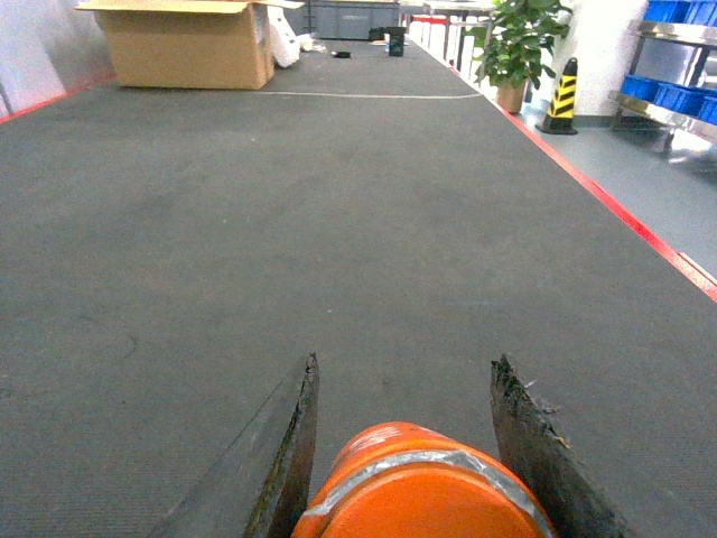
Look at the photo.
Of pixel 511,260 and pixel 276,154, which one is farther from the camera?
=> Pixel 276,154.
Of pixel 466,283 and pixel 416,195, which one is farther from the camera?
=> Pixel 416,195.
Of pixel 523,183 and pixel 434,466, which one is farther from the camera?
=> Pixel 523,183.
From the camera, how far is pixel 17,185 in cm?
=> Approximately 77.7 centimeters.
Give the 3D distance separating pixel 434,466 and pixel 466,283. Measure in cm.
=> Approximately 50.1 centimeters.
